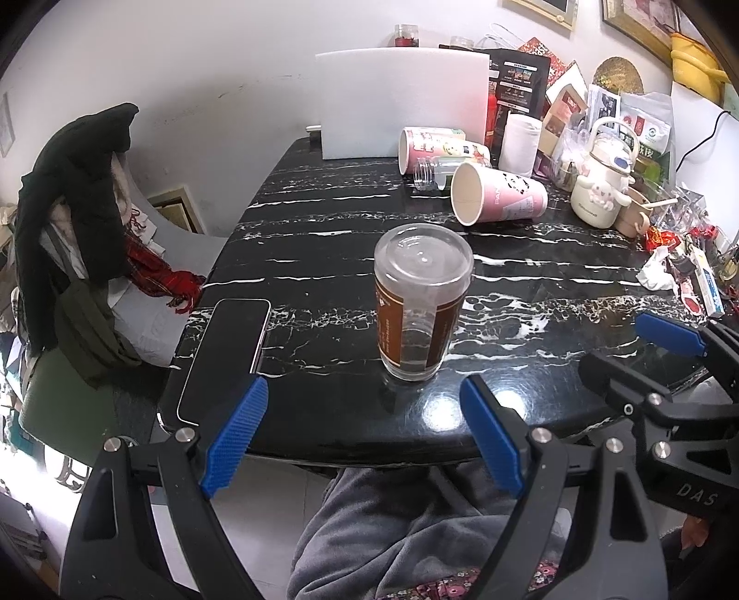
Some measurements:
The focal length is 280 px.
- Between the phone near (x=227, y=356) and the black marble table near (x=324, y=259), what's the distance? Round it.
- Estimated: 17 cm.
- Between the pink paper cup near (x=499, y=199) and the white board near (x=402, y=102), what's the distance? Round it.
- Estimated: 32 cm.
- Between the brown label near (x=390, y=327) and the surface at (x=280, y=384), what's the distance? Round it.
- Estimated: 13 cm.
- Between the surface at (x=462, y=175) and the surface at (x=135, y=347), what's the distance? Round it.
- Estimated: 88 cm.
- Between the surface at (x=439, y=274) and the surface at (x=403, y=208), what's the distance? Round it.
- Estimated: 29 cm.
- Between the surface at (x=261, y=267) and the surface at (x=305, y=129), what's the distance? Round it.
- Estimated: 57 cm.
